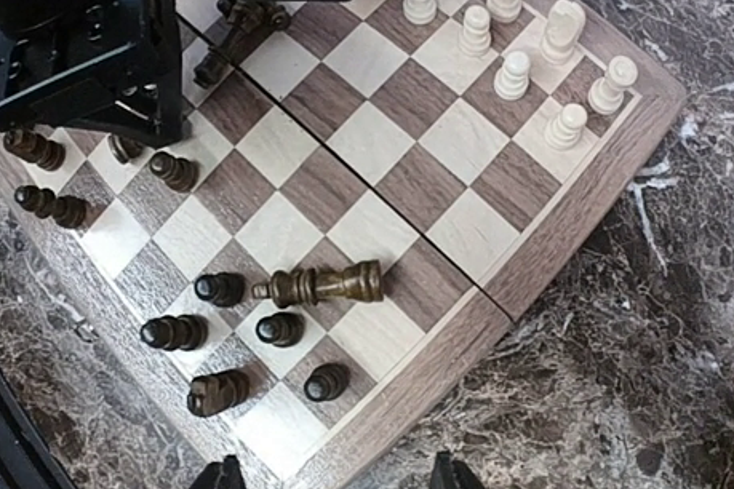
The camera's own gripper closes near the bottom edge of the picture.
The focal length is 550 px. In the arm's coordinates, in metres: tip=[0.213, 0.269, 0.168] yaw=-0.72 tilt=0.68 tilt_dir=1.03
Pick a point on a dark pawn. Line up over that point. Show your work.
Dark pawn: pixel (328, 382)
Where the gripper would land: (382, 399)
Error right in the image: about -0.020 m
Error up in the image: about 0.009 m
Image right, in the arm's axes = (cos(yaw), sin(yaw)) = (cos(-0.72), sin(-0.72)) = (0.752, -0.659)
Image up, in the arm's axes = (-sin(yaw), cos(yaw)) = (0.659, 0.752)
Move = error right * image right + error up * image up = -0.020 * (0.752, -0.659) + 0.009 * (0.659, 0.752) = (-0.009, 0.020) m
New position = tip + move = (0.213, 0.269) + (-0.009, 0.020) = (0.204, 0.289) m
Distance to move = sqrt((-0.009)^2 + 0.020^2) = 0.022 m
Lined up already (within 0.02 m)? 0.022 >= 0.02, so no
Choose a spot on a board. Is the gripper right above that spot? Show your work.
Board: pixel (357, 143)
Where the gripper would land: (382, 399)
Error right in the image: about -0.009 m
Error up in the image: about 0.113 m
Image right, in the arm's axes = (cos(yaw), sin(yaw)) = (cos(-0.72), sin(-0.72)) = (0.752, -0.659)
Image up, in the arm's axes = (-sin(yaw), cos(yaw)) = (0.659, 0.752)
Move = error right * image right + error up * image up = -0.009 * (0.752, -0.659) + 0.113 * (0.659, 0.752) = (0.068, 0.091) m
New position = tip + move = (0.213, 0.269) + (0.068, 0.091) = (0.281, 0.360) m
Distance to move = sqrt(0.068^2 + 0.091^2) = 0.114 m
Lined up (within 0.02 m)? 0.114 >= 0.02, so no
